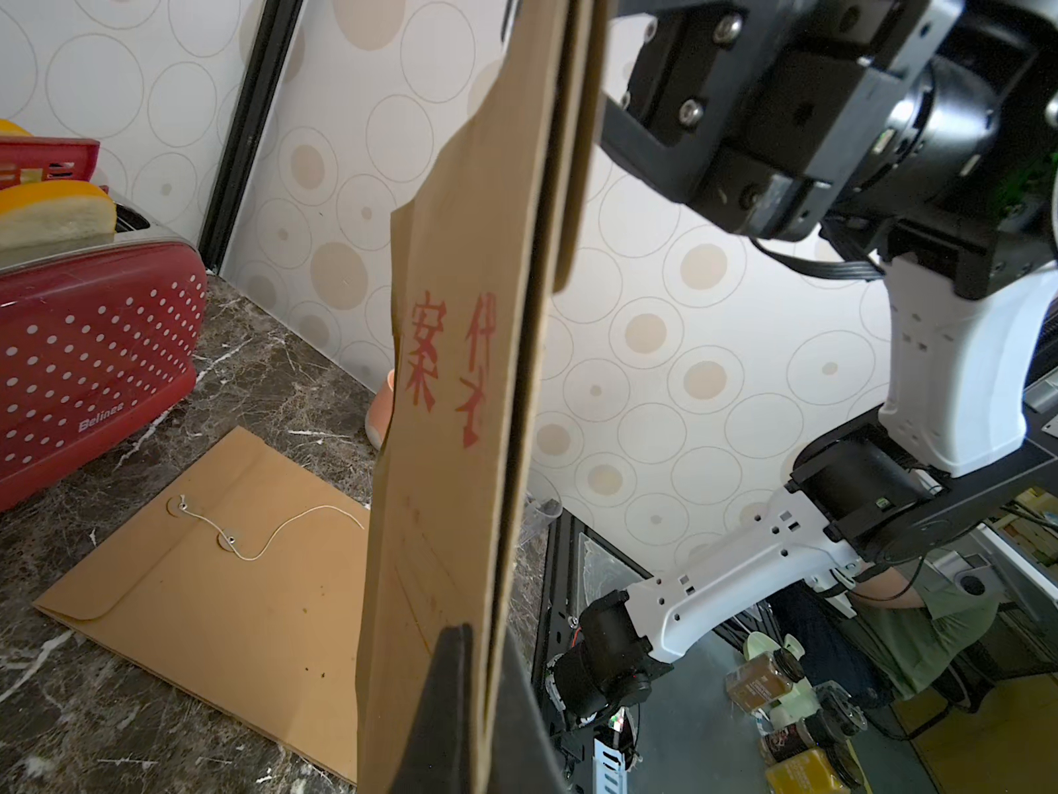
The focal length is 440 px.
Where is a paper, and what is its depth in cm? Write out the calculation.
Position in the image: (247, 632)
Edge pixels: (193, 694), (314, 476)
Apparent size = √((314 - 193)² + (694 - 476)²) = 249 px
Real size ≈ 23.1 cm
Depth = focal length × real size / apparent size = 440 × 23.1 / 249 = 40.8 cm
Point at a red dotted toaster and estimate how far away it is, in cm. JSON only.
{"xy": [13, 356], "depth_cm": 28.6}
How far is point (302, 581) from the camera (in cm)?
44.7
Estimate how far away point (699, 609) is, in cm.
42.1
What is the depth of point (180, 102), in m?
0.572
